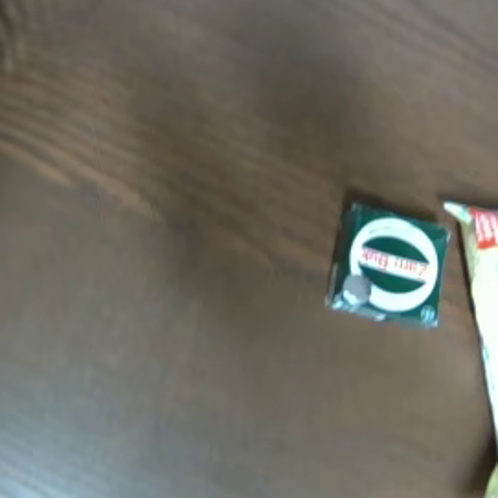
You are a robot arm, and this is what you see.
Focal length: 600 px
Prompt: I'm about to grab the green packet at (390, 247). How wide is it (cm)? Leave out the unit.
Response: 6.5

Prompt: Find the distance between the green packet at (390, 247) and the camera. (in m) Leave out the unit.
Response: 0.359

